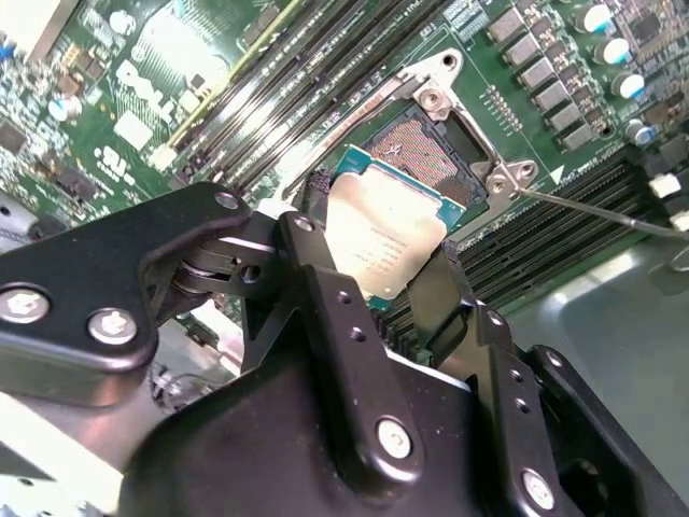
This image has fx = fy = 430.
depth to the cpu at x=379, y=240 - 14.7 cm
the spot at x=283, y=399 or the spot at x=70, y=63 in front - The spot at x=283, y=399
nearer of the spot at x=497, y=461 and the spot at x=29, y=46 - The spot at x=497, y=461
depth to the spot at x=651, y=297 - 17.6 cm
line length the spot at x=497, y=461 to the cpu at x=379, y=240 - 8.8 cm
